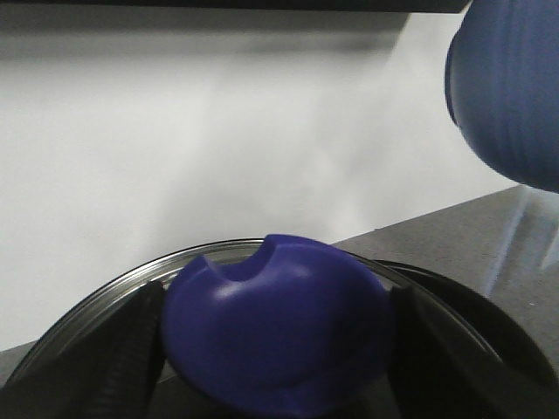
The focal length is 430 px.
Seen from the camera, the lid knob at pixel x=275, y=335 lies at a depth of 12.0 centimetres.
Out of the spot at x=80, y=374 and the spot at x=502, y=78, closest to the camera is the spot at x=80, y=374.
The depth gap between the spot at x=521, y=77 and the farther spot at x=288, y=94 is 24.0 centimetres.
